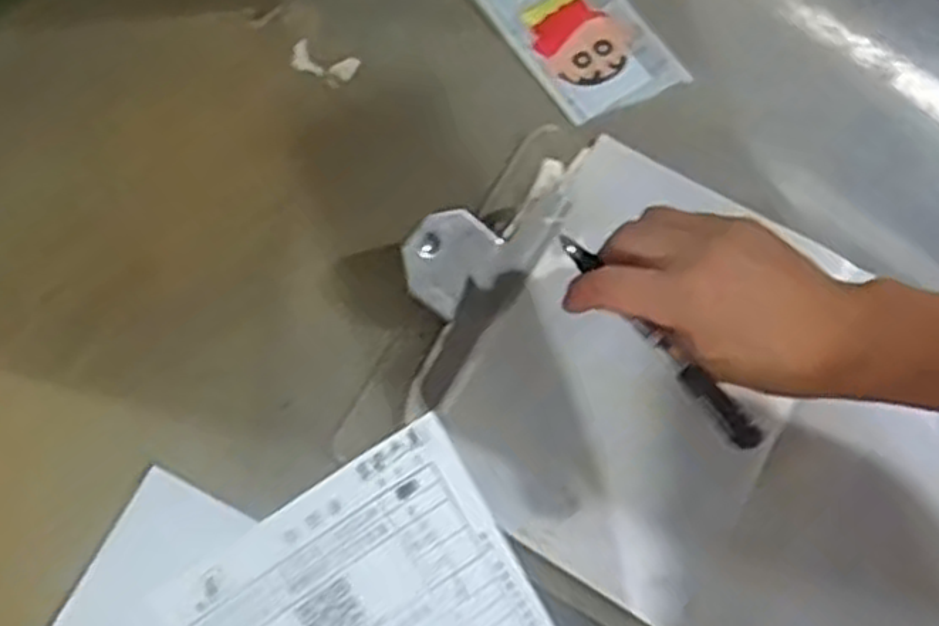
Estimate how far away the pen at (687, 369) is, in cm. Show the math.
Edge pixels: (566, 235), (755, 448)
Real span across the view ≈ 13.8 cm
Span in pixels = sqrt((755 - 566)^2 + (448 - 235)^2) = 285 px
Focal length ≈ 950 px
Depth = focal length * real span / span in pixels = 950 * 13.8 / 285 = 46.0 cm
